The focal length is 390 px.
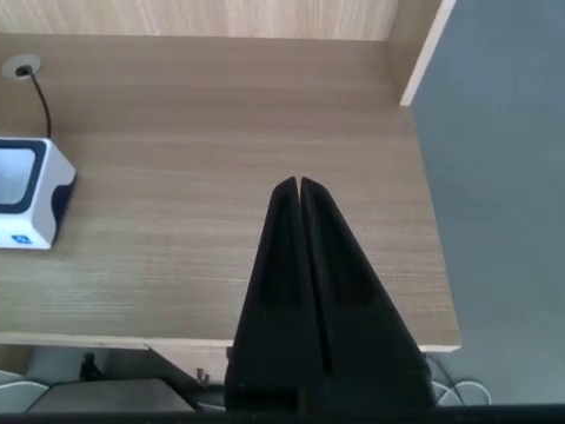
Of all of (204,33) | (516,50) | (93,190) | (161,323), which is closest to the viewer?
(161,323)

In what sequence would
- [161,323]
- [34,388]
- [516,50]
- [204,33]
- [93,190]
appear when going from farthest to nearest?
[516,50] > [34,388] > [204,33] > [93,190] > [161,323]

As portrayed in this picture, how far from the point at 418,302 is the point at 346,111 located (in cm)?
27.7

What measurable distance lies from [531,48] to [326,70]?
169.2 centimetres

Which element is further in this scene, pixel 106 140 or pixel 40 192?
pixel 106 140

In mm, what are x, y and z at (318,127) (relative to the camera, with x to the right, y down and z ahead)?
(49, -115, 530)

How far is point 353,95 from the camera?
56.3 centimetres

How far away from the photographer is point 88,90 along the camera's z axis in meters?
0.553

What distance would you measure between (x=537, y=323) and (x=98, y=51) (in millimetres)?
1329

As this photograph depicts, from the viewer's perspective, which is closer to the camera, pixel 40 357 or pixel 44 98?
pixel 44 98

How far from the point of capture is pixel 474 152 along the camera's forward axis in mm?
1484

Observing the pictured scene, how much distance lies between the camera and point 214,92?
1.833 ft

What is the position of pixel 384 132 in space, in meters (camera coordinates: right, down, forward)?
(0.137, -0.108, 0.530)

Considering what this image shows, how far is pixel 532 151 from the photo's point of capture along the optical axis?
1501mm

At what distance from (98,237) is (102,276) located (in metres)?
0.050

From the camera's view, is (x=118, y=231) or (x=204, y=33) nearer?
(x=118, y=231)

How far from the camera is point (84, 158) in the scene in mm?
490

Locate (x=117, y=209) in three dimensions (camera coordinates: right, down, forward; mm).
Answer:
(-197, -4, 453)

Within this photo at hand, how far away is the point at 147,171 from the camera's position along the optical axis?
1.583 ft

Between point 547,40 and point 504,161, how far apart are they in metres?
0.812

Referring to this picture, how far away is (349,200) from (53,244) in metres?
0.346

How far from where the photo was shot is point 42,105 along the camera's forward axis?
21.04 inches

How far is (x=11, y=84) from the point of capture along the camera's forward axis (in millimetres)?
555
